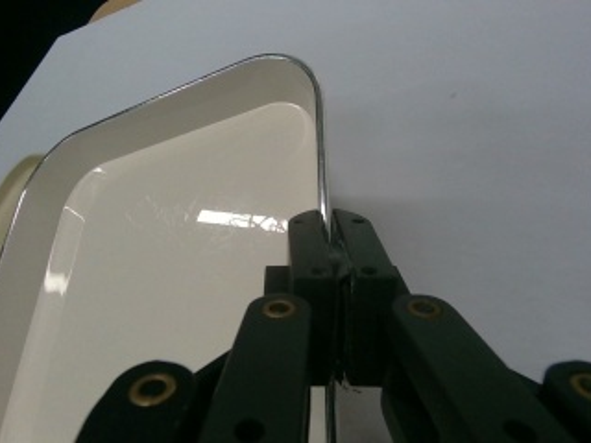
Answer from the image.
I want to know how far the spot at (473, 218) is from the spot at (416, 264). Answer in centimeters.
Roughly 2.7 centimeters
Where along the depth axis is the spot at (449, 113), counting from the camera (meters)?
Roughly 0.178 meters
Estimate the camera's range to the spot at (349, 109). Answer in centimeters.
Roughly 21.1 centimeters
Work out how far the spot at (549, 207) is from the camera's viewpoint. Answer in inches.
Roughly 5.5 inches
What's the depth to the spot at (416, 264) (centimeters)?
Roughly 15.5 centimeters
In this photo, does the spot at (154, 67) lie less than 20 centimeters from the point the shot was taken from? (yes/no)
No
